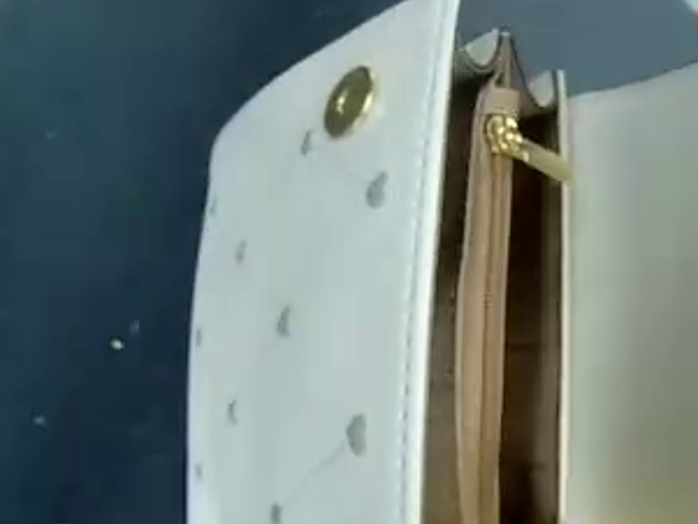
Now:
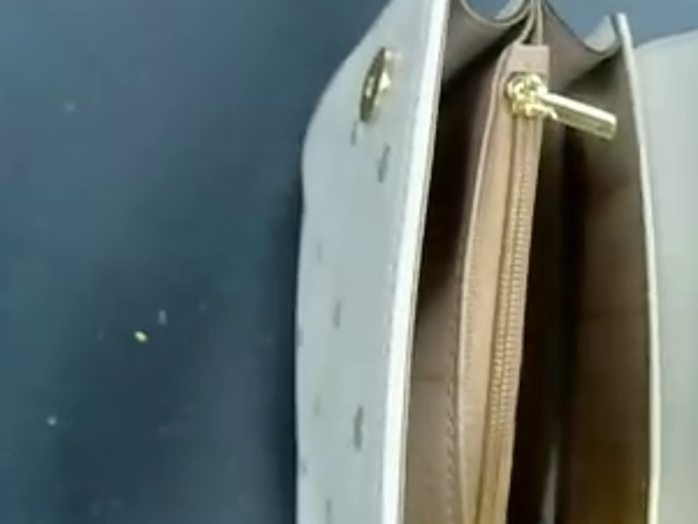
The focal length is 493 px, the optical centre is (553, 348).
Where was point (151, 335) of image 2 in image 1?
[127, 342]
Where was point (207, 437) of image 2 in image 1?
[176, 435]
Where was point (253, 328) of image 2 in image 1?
hidden
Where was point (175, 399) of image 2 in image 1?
[147, 401]
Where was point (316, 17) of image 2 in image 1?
[279, 39]
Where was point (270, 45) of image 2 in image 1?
[235, 68]
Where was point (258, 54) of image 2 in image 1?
[224, 77]
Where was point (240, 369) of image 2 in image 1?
hidden
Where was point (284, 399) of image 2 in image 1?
hidden
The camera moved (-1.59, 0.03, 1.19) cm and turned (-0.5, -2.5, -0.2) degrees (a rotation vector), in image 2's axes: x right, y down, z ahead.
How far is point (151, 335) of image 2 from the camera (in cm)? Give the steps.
Match in image 1: (127, 342)
Lens distortion: too large to triangulate
Estimated depth ≈ 12.7 cm
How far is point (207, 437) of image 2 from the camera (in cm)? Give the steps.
Match in image 1: (176, 435)
Lens distortion: too large to triangulate
Estimated depth ≈ 13.9 cm
